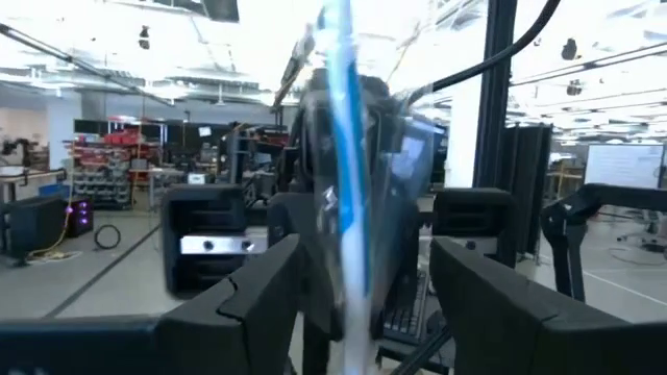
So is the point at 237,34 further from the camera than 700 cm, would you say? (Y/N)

N

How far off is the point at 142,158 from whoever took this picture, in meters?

Approximately 4.491 m

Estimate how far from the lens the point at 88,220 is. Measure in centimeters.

Approximately 402.3 cm

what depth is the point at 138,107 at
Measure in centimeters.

Approximately 450.3 cm

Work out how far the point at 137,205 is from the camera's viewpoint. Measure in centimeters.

Approximately 453.5 cm

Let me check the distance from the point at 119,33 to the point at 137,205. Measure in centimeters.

Approximately 224.2 cm

